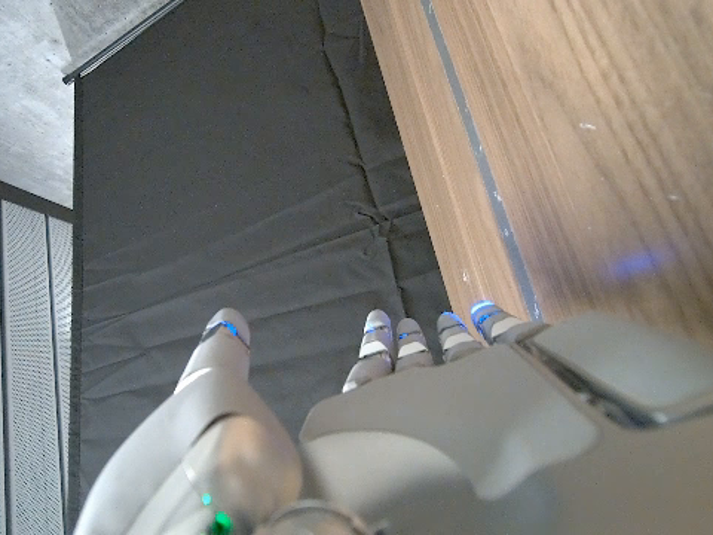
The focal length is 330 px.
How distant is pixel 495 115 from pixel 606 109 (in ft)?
0.298

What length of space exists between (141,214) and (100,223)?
0.454 ft

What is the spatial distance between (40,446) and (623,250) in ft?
5.997

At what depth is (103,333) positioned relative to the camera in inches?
28.02

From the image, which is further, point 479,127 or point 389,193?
point 389,193

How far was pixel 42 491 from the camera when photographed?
3.668 feet

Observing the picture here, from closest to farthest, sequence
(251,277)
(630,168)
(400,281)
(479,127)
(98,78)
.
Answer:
(630,168) < (479,127) < (400,281) < (251,277) < (98,78)

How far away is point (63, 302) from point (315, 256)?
151.1 centimetres

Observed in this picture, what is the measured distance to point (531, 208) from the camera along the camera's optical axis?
0.200 meters

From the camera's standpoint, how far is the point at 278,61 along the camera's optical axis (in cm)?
75.2

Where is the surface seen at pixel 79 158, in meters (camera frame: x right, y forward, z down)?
(-0.791, 0.871, -0.286)

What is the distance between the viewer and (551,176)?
0.568ft

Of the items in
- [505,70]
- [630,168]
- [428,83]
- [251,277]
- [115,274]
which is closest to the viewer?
[630,168]

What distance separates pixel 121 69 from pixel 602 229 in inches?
47.33

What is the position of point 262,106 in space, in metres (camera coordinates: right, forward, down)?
(-0.217, 0.742, -0.334)

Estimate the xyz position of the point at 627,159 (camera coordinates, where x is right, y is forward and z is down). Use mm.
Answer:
(92, 126, -34)

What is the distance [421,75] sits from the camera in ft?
1.135

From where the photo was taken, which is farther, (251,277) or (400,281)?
(251,277)

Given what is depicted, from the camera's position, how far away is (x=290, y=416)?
1.948 feet

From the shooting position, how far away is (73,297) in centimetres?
75.5

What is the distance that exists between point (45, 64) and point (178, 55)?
48.8 cm

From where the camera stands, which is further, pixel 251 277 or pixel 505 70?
pixel 251 277

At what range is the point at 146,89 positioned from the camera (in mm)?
858
